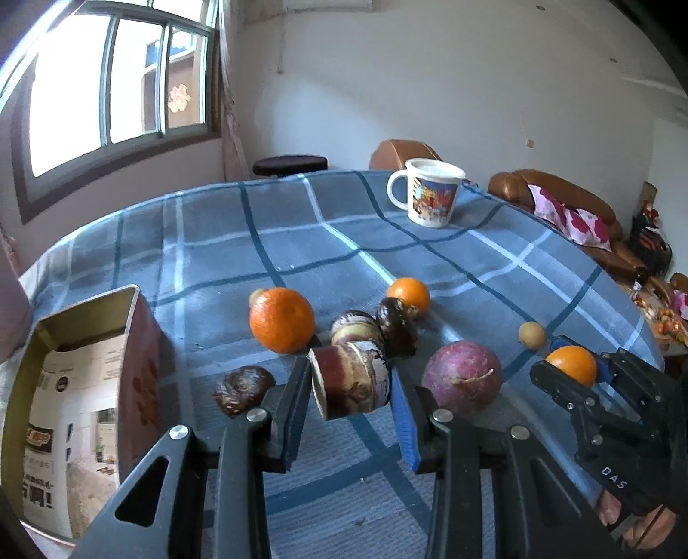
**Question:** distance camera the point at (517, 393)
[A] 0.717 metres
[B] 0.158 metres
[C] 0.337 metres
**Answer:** [B] 0.158 metres

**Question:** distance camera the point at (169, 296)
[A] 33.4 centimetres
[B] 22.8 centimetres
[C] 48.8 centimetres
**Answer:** [B] 22.8 centimetres

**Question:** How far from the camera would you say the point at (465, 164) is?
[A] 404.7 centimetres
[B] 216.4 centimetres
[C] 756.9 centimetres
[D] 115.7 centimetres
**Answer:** [B] 216.4 centimetres

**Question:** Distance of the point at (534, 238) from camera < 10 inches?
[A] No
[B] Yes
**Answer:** [A] No

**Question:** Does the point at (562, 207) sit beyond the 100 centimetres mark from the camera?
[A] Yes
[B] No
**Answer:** [A] Yes

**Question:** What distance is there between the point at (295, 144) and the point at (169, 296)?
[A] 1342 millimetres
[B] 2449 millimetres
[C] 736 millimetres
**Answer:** [B] 2449 millimetres

